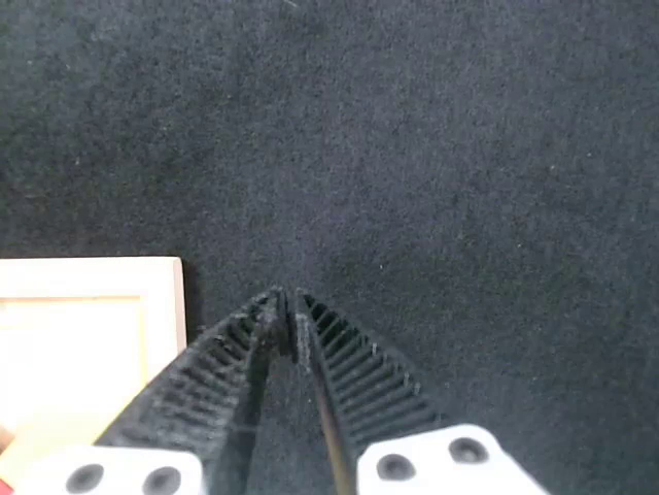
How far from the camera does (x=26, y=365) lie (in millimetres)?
146

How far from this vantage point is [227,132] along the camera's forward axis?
0.463 ft

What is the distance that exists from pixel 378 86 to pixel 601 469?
0.140 m

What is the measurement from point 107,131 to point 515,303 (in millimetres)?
135

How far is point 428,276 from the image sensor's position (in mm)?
145

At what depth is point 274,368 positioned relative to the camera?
0.148 meters

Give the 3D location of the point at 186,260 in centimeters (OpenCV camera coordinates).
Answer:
(-4.2, 0.6, 14.5)

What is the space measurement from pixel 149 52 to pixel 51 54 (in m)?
0.029

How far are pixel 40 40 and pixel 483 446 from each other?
0.158 m

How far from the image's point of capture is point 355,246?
0.144m

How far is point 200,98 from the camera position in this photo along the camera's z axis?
0.140 m

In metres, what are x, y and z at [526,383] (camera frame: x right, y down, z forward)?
(0.064, 0.045, 0.147)

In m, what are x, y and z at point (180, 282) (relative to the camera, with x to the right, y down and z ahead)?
(-0.044, 0.013, 0.143)

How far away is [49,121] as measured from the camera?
5.57 inches

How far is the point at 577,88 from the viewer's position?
0.459ft

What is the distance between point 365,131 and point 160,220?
0.068 m

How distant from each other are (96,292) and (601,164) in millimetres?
158

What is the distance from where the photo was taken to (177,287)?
0.143 meters
